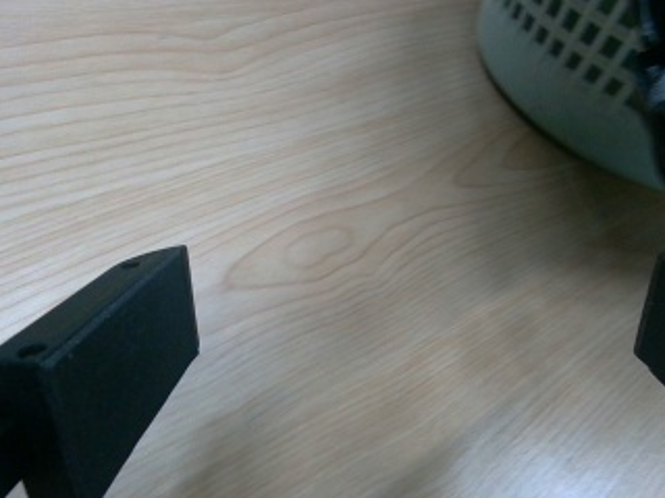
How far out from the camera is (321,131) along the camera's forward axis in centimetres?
18.3

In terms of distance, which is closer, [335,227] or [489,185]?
[335,227]

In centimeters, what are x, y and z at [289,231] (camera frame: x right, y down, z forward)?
(-1.4, -0.6, 15.3)

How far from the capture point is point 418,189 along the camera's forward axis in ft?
0.567

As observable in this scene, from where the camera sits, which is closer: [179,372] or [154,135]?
[179,372]

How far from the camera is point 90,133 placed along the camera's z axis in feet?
0.538

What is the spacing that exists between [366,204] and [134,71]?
108mm

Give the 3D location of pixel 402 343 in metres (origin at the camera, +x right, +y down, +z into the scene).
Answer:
(0.021, 0.029, 0.135)

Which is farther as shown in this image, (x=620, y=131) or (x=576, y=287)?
(x=620, y=131)

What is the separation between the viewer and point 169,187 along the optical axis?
0.156 meters

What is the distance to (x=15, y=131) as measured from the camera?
0.160 metres

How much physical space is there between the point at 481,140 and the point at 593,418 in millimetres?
122

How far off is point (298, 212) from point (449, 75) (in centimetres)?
12.2

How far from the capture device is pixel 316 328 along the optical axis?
13.4 centimetres

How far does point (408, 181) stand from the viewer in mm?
174

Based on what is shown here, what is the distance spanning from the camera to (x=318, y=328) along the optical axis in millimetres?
134

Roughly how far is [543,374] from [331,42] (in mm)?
178
